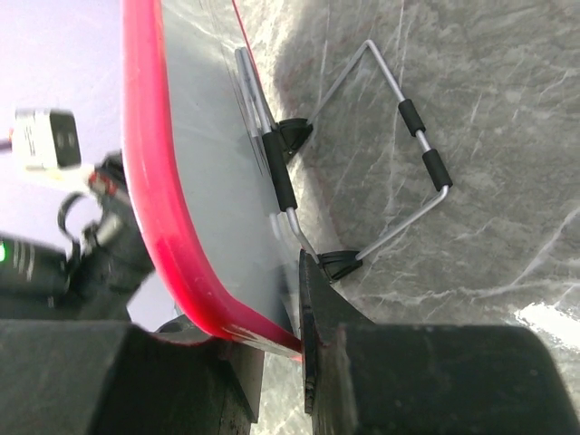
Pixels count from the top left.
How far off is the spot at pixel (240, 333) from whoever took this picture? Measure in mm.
75 mm

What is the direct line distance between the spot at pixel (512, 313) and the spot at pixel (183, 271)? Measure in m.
0.193 m

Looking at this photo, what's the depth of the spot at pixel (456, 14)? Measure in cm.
22.2 cm

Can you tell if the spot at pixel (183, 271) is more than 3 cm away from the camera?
yes

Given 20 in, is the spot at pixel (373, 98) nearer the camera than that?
yes

